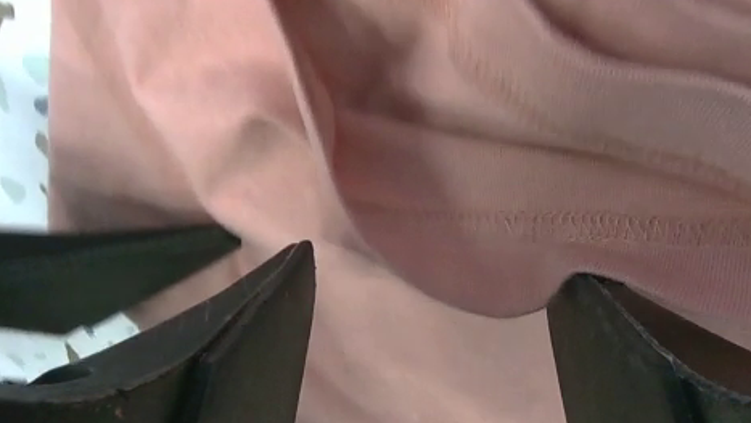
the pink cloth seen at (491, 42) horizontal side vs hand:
Right
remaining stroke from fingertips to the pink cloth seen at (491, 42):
0.015 meters
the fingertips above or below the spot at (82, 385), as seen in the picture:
Above
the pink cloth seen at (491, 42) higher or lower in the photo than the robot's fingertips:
Higher
